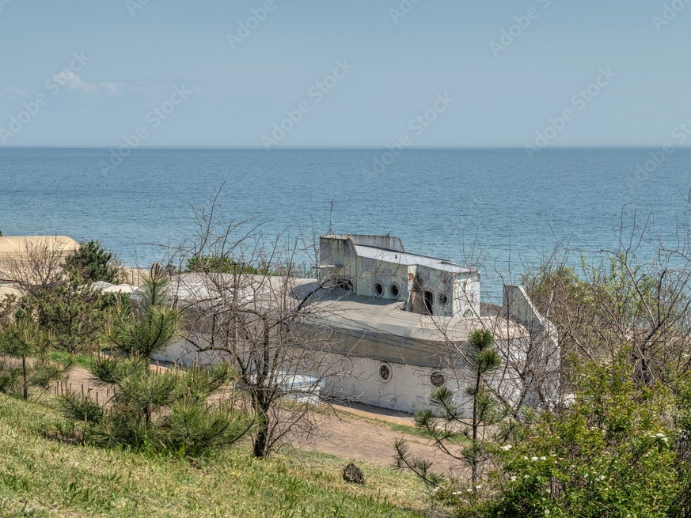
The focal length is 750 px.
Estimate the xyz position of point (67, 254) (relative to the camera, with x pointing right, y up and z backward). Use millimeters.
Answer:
(-15643, 266, -42378)

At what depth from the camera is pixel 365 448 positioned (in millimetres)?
19355

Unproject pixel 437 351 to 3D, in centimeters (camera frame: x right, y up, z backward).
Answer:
(272, -274, -2218)

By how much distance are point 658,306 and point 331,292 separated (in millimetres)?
16565

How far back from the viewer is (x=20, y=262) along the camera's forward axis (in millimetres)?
38168

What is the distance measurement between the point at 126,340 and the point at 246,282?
225 inches

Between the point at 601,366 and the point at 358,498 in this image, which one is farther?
the point at 358,498

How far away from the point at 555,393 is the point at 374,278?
13.1m

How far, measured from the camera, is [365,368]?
25.2 metres

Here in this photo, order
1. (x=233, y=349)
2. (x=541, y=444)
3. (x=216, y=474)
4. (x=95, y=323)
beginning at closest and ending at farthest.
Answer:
(x=541, y=444)
(x=216, y=474)
(x=233, y=349)
(x=95, y=323)

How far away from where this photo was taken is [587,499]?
7904 mm

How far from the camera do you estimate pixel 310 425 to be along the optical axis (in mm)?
14859

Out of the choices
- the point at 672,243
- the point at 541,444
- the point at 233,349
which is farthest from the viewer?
the point at 672,243

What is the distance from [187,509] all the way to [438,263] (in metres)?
18.0

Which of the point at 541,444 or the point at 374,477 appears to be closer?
the point at 541,444

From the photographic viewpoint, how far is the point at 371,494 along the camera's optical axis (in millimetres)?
12363

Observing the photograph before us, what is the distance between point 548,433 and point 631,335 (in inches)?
231

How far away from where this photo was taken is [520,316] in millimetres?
24085

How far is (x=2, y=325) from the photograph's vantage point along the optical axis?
19.6 m

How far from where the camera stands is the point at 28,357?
17261mm

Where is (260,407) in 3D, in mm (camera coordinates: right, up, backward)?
(-1495, -2629, -13258)

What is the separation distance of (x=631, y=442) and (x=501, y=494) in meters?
1.61

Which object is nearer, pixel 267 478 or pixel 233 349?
pixel 267 478
